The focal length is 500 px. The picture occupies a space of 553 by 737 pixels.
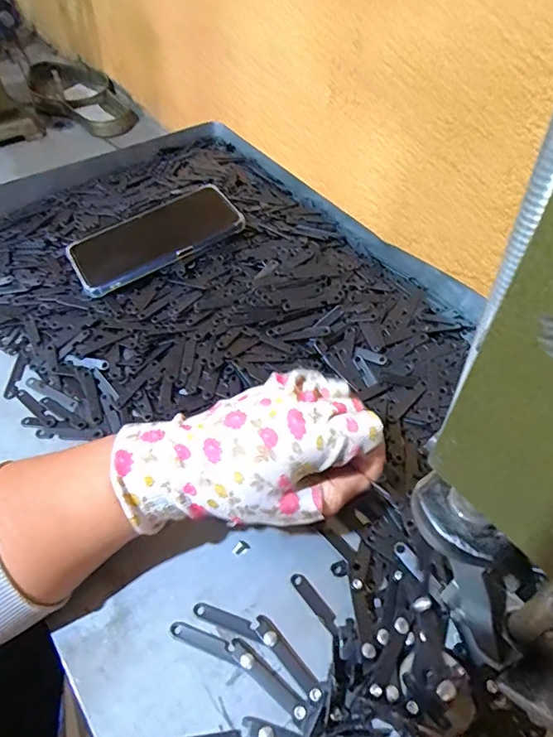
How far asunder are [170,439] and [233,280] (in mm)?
226

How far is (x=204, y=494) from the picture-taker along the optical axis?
0.888ft

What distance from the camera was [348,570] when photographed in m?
0.31

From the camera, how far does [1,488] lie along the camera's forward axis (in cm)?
27.4

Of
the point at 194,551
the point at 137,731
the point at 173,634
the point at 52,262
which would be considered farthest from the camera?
the point at 52,262

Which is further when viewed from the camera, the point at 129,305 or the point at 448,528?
the point at 129,305

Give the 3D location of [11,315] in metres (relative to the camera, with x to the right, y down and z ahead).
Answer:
(-0.242, -0.049, 0.460)

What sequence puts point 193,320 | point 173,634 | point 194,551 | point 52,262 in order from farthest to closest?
point 52,262, point 193,320, point 194,551, point 173,634

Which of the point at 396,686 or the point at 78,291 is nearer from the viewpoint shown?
the point at 396,686

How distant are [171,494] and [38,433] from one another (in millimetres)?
167

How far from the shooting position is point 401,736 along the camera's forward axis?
0.865 feet

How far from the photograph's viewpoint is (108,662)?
28.3 cm

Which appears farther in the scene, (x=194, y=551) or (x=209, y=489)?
(x=194, y=551)

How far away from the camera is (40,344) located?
1.429 feet

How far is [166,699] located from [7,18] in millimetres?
2661

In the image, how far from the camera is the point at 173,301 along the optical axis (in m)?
0.46

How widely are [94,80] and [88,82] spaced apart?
6.3 centimetres

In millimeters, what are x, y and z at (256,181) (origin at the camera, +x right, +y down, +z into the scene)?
(-23, -211, 571)

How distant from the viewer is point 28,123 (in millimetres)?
2168

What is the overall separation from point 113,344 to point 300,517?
0.772 feet

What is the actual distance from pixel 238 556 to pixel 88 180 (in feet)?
1.54

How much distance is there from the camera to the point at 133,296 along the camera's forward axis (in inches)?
18.42

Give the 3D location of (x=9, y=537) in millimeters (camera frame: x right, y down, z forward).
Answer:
(-138, 88, 261)
